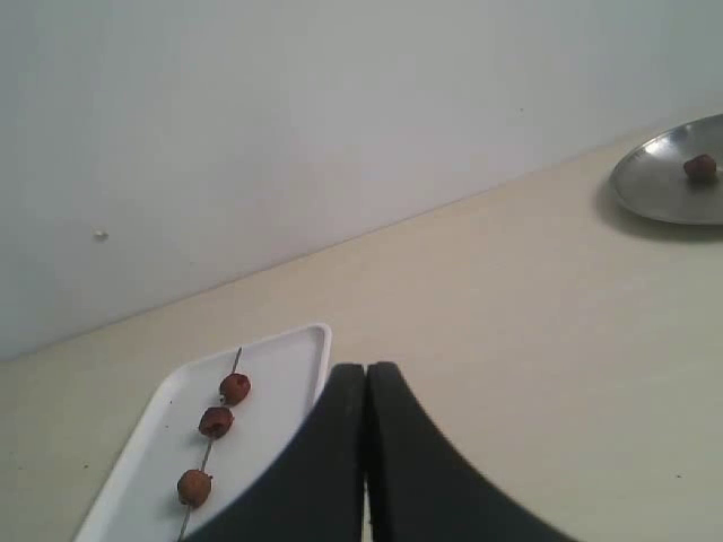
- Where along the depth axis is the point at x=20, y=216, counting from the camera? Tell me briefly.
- Depth: 70.8 centimeters.
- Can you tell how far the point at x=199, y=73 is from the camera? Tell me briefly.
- Depth: 60.3 centimeters.
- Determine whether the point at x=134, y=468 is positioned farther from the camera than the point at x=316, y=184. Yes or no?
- No.
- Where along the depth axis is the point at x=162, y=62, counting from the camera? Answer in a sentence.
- It's 59.8 centimeters away.
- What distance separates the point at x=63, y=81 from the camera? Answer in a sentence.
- That's 61.4 centimeters.
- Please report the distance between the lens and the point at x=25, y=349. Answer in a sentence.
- I'd say 82.7 centimeters.
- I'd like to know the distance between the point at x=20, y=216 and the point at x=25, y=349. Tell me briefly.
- Somewhere around 23.2 centimeters.
